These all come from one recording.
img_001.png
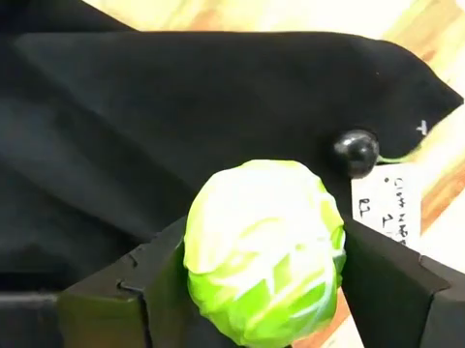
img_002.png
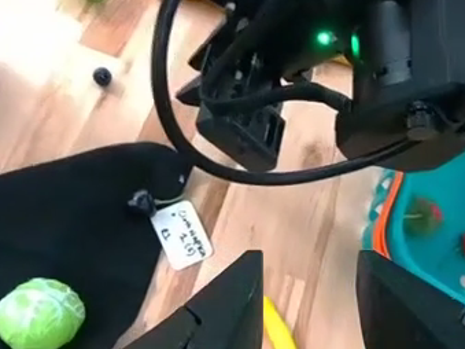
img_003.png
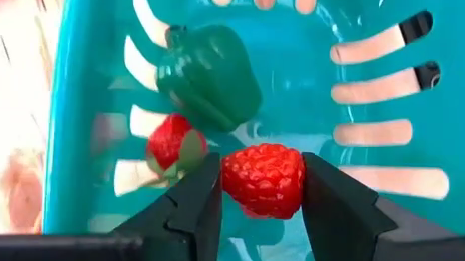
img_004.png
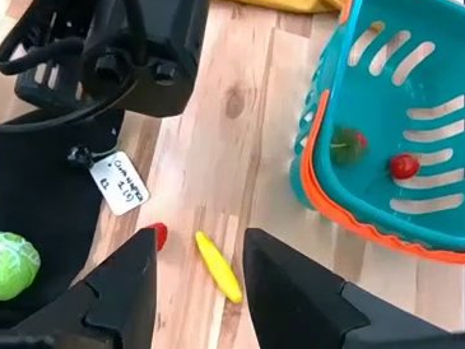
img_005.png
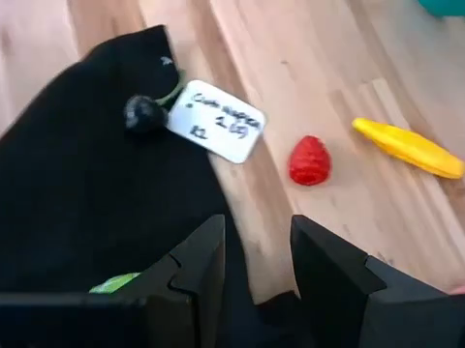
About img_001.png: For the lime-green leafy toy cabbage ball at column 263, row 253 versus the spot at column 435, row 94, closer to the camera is the lime-green leafy toy cabbage ball at column 263, row 253.
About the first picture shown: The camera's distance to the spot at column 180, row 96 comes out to 5.5 in.
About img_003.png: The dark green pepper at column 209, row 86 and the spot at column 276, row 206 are 3.2 in apart.
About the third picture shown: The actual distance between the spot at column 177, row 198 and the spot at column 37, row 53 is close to 6.4 in.
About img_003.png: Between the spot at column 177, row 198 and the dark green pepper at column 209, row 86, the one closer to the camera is the spot at column 177, row 198.
